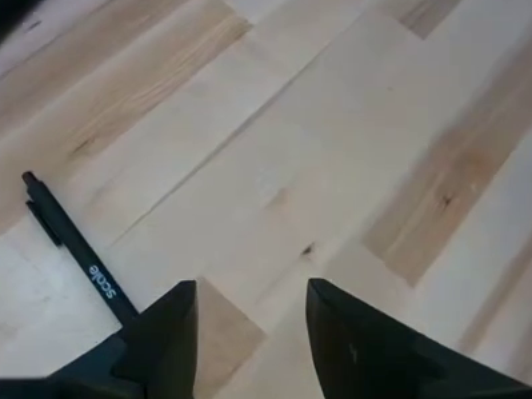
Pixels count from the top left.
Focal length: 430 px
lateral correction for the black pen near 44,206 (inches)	left: 3.9
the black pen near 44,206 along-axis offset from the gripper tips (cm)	11.3
